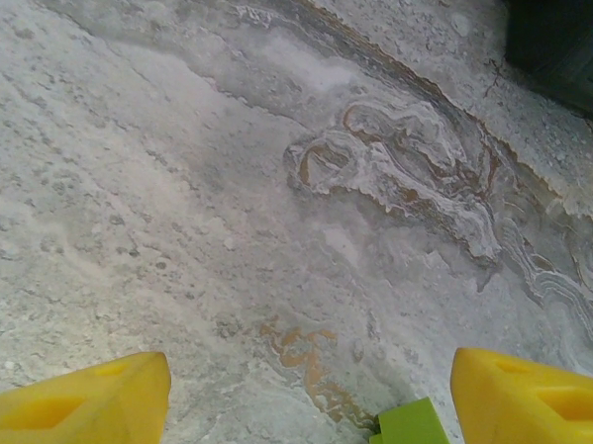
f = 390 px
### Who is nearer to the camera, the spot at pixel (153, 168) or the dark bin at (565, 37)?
The spot at pixel (153, 168)

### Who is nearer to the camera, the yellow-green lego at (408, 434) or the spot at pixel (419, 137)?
The yellow-green lego at (408, 434)

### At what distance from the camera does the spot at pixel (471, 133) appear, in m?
About 0.167 m

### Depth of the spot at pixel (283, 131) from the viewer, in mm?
About 133 mm

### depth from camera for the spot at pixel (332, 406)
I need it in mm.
About 130 mm

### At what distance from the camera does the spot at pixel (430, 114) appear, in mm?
About 159 mm

